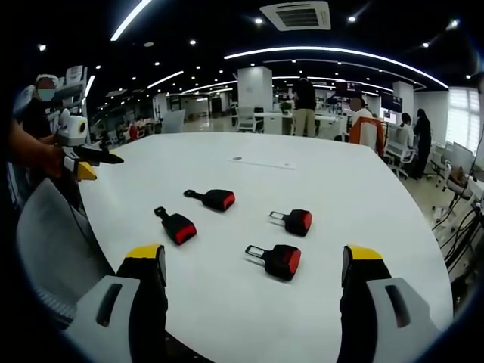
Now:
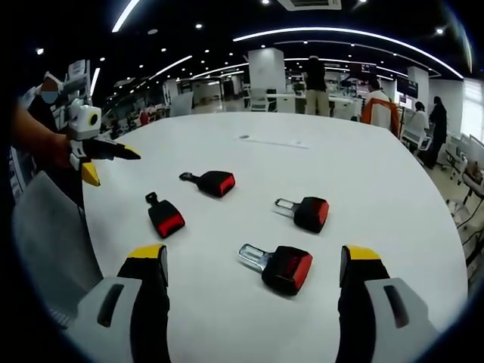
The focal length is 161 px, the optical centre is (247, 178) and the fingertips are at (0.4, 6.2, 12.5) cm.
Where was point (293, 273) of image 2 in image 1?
[288, 261]
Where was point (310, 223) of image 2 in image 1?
[297, 229]
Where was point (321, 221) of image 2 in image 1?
[306, 227]
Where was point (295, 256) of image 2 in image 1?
[288, 250]
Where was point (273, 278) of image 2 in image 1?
[273, 266]
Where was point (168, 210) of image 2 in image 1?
[181, 222]
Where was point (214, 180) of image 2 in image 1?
[217, 197]
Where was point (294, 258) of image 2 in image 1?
[288, 251]
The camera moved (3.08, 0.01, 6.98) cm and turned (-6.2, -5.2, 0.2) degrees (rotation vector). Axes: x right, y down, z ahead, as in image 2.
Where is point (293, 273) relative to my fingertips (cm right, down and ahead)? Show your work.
In image 1: (288, 261)
Lens distortion: noticeable, but triangulation still works here
Without the rotation = (288, 261) rotated by (6.2, 5.2, -0.2) degrees = (302, 242)
Shift in y = 242 - 273 = -31 px
Pixels from centre = 242 - 178 = 64 px
Depth = (focal length * move down - pixels from centre * move ahead) / shift = (161 * 0.01 - 64 * 6.98) / (-31) = (1.61 - 446.72) / (-31) = -445.11 / (-31) = 14.4 cm
Right of the camera ≈ 4.9 cm
Down from the camera ≈ 10.1 cm
Offset = (right, down, depth) - fingertips = (4.9, 10.1, 14.4) - (0.4, 6.2, 12.5) = (4.5, 3.9, 1.9) cm
Would the fingertips close on that exact spot? no
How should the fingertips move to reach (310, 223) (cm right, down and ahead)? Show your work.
In image 1: (297, 229)
Lens distortion: small
Without the rotation = (297, 229) rotated by (6.2, 5.2, -0.2) degrees = (312, 212)
Shift in y = 212 - 223 = -11 px
Pixels from centre = 212 - 178 = 34 px
Depth = (focal length * move down - pixels from centre * move ahead) / shift = (161 * 0.01 - 34 * 6.98) / (-11) = (1.61 - 237.32) / (-11) = -235.71 / (-11) = 21.4 cm
Right of the camera ≈ 9.1 cm
Down from the camera ≈ 6.6 cm
Offset = (right, down, depth) - fingertips = (9.1, 6.6, 21.4) - (0.4, 6.2, 12.5) = (8.7, 0.4, 8.9) cm
Would the fingertips close on that exact spot? no
